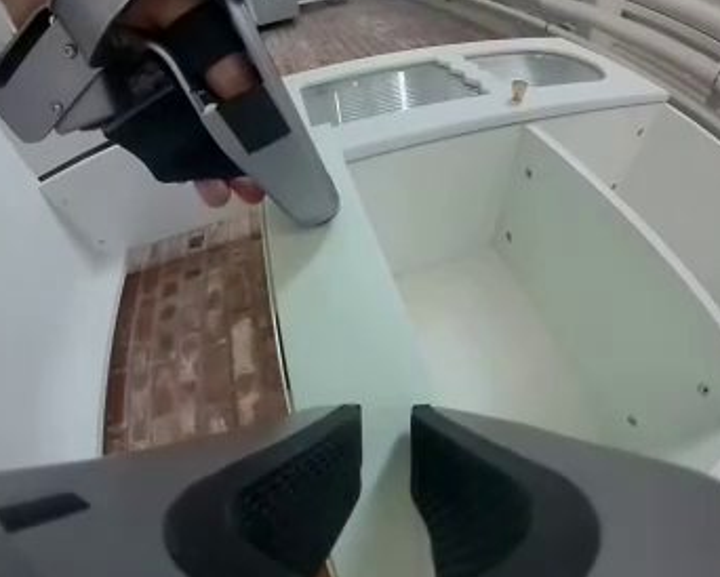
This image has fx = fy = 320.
board in view: yes
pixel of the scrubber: no scrubber visible
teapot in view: no
